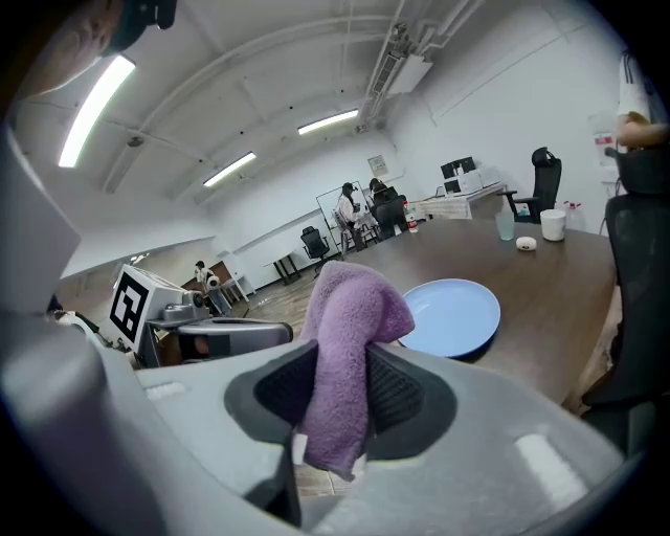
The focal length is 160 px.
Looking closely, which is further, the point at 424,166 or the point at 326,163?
the point at 326,163

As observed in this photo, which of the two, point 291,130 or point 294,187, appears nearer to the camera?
point 291,130

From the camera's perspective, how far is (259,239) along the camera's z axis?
424.5 centimetres

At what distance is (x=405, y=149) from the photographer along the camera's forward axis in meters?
3.604

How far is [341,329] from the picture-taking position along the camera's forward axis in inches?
3.76

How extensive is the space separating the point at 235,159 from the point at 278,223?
2001 mm

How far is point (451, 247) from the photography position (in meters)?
0.633

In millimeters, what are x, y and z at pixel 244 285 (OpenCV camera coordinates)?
(-2861, 673, 4429)

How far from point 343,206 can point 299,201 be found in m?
2.055

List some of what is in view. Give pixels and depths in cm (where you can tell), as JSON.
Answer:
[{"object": "lilac terry cloth", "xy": [351, 305], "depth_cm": 10.3}, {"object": "pale blue plate", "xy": [452, 313], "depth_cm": 33.5}, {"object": "dark table", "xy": [543, 282]}]

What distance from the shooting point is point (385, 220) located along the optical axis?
2202mm

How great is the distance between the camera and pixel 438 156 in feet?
8.903

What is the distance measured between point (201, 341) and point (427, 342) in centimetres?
38.5

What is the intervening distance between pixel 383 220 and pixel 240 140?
11.224ft

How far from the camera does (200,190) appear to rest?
10.682 ft

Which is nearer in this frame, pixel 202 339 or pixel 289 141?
pixel 202 339

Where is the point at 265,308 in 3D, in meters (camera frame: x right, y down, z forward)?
(-1.526, 0.948, 3.105)

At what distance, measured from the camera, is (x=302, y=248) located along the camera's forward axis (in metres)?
4.394
